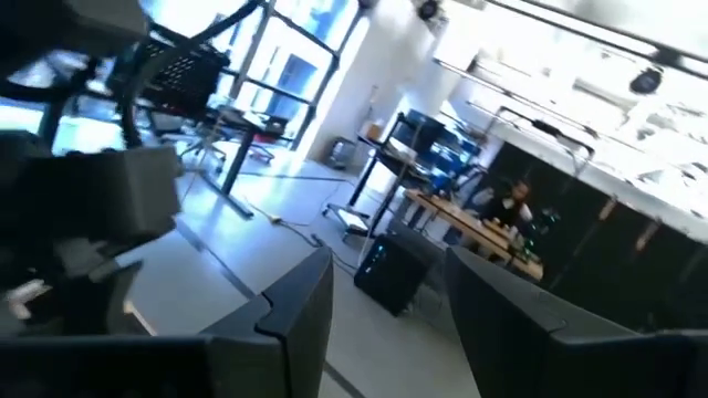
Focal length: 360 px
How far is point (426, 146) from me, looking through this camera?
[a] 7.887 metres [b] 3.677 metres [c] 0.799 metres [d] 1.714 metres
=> b
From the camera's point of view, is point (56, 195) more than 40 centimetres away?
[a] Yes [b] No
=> b
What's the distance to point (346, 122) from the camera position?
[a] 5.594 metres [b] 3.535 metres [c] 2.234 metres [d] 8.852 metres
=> a
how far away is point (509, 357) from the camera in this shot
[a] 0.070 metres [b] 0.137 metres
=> a
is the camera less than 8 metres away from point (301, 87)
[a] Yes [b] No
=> a
